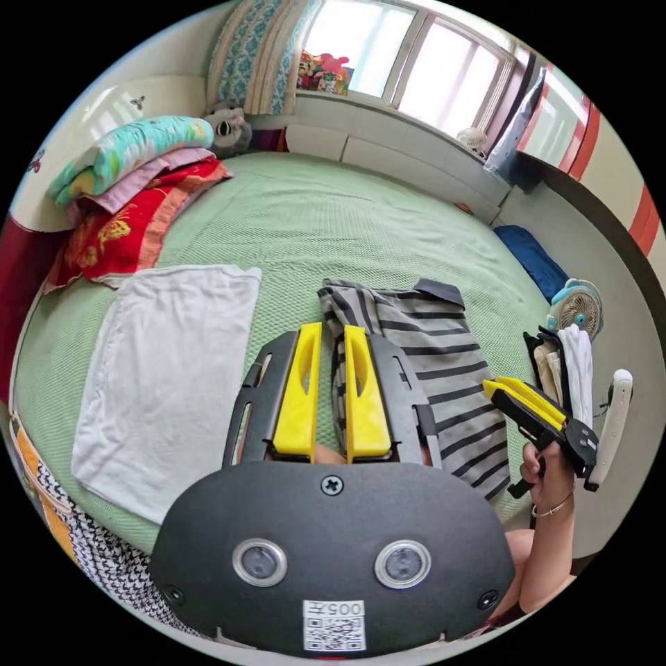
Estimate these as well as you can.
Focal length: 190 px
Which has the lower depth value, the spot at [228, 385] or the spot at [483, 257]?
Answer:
the spot at [228, 385]
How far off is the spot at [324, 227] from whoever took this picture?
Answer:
about 41.4 cm
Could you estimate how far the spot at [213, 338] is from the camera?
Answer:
about 21.8 cm
